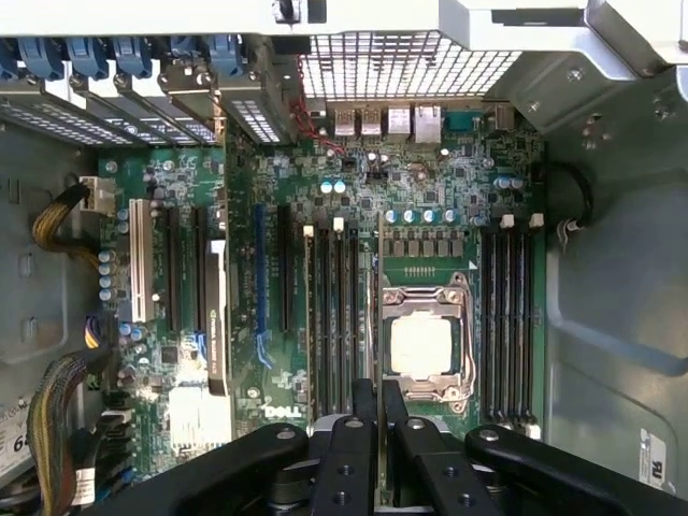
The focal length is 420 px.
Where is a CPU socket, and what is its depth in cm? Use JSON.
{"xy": [421, 346], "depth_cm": 29.9}
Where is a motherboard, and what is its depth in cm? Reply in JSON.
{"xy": [430, 194], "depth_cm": 30.2}
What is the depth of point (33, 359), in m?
0.25
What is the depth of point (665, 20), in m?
0.15
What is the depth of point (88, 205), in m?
0.28
